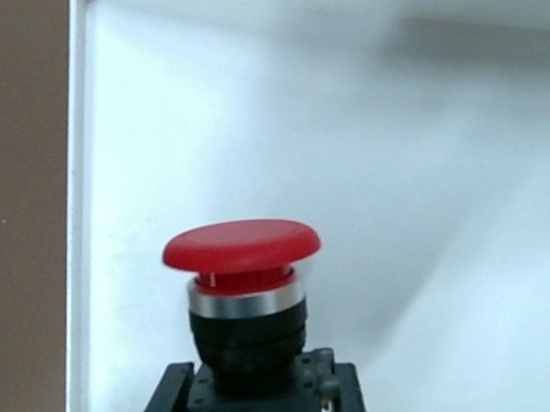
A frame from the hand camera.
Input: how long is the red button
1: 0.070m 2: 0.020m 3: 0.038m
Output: 3
